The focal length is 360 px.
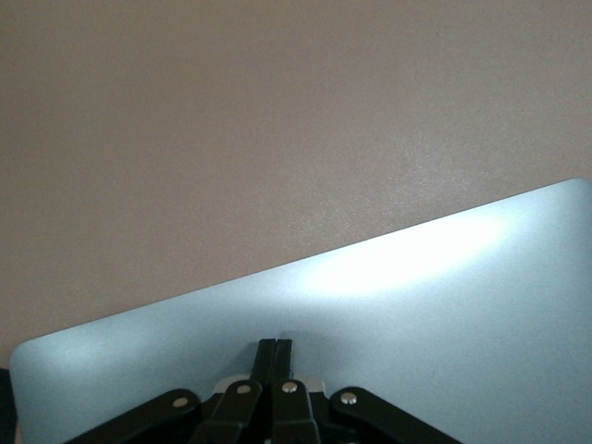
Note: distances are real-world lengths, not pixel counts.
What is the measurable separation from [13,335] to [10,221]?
58 millimetres

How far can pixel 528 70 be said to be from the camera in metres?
0.21

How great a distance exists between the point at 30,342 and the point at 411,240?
0.19m

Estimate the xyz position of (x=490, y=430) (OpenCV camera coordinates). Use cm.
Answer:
(9.2, 9.8, 17.1)

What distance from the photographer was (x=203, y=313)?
6.89 inches

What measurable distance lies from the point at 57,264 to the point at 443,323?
0.20 m

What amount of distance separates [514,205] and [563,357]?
7.9cm

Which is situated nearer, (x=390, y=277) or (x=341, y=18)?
(x=390, y=277)

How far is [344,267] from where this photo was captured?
181mm

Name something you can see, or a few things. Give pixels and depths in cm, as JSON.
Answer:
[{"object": "lid", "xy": [416, 304], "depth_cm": 17.9}]

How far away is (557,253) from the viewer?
7.30 inches

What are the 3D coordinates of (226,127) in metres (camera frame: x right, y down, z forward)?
(-0.040, -0.054, 0.196)

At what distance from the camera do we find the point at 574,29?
21.0 centimetres

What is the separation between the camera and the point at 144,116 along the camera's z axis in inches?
7.69

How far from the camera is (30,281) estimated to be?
0.18 m

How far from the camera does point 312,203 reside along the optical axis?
0.19 m

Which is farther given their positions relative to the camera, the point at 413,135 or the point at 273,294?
the point at 413,135

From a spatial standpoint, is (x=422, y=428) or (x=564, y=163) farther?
(x=564, y=163)
